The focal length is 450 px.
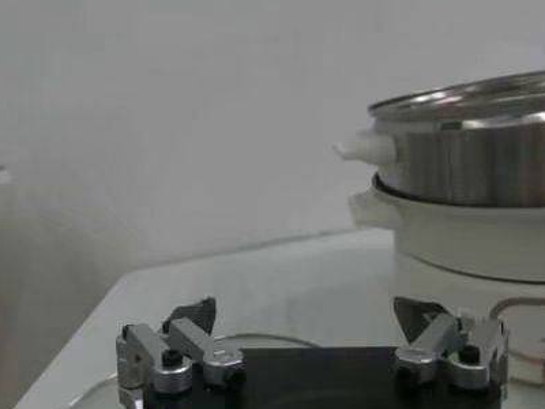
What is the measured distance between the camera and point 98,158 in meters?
0.749

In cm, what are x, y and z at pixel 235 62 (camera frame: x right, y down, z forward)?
(-5.9, -22.5, 70.7)

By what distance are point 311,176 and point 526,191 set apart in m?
0.469

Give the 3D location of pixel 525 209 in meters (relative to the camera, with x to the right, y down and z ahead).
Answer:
(0.167, 0.003, 0.291)

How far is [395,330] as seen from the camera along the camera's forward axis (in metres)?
0.448

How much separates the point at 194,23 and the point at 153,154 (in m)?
0.218

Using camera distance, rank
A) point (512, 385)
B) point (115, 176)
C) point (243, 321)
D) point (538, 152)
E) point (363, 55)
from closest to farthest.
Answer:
1. point (538, 152)
2. point (512, 385)
3. point (243, 321)
4. point (363, 55)
5. point (115, 176)

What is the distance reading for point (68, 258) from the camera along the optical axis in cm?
79.0

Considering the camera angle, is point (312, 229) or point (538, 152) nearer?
point (538, 152)

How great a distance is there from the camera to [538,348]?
0.316 metres

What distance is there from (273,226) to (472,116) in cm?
49.7

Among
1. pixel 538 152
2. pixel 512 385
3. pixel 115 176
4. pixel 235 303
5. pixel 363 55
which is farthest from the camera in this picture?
pixel 115 176

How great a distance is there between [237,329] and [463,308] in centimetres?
25.8

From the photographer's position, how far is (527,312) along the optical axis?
31.4 cm

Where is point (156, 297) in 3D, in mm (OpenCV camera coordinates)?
(-164, 131, 636)

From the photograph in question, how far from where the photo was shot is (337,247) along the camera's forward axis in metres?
0.700

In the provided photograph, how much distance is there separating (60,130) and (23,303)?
0.323 m

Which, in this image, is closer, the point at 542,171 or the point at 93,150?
the point at 542,171

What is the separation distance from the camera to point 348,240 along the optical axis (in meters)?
0.718

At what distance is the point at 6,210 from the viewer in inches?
30.46

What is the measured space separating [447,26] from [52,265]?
2.525ft

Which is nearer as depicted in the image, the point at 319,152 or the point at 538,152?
the point at 538,152

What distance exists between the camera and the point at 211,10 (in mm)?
690
